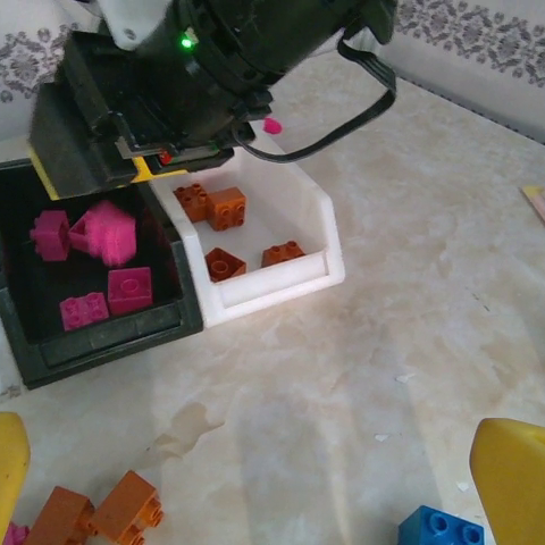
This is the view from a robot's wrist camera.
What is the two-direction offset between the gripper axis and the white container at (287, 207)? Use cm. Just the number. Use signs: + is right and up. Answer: [3.4, -4.5]
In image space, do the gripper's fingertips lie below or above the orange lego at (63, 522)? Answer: above
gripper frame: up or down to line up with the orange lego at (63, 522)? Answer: down
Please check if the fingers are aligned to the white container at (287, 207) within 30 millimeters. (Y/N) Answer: N
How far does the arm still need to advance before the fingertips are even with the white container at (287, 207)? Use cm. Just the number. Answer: 30.8
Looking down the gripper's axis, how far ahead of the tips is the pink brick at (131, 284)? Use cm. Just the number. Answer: 23.9
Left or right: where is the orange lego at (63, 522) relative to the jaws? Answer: left
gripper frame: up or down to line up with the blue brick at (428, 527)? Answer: down
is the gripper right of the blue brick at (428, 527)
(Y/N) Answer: N
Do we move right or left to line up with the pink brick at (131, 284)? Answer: left
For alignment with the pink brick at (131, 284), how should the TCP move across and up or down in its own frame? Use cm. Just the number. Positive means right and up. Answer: [-9.1, -8.6]
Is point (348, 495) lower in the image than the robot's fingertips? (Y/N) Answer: Y
